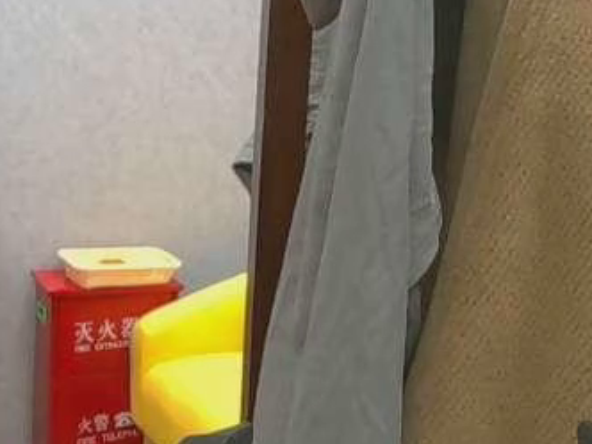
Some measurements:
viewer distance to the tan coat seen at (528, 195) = 14.3 inches
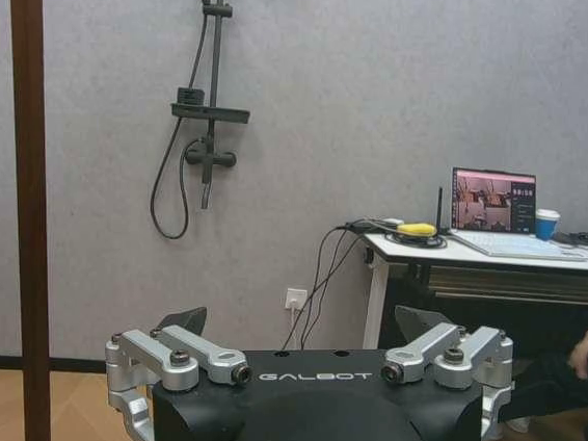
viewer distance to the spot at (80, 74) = 58.6 inches
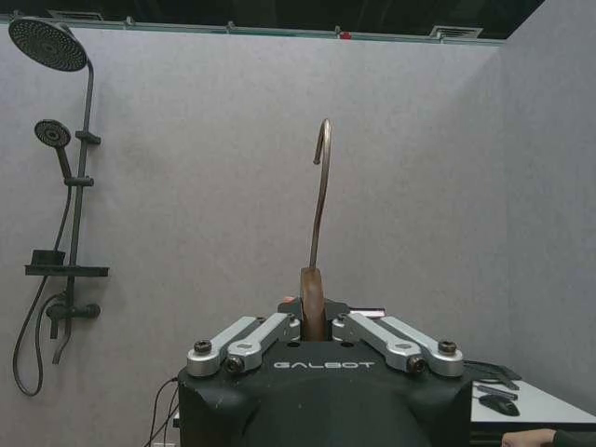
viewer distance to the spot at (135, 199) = 60.4 inches
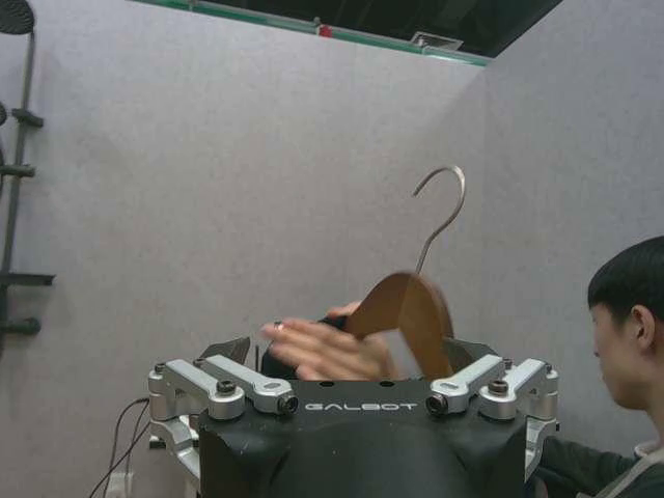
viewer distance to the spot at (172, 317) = 58.7 inches
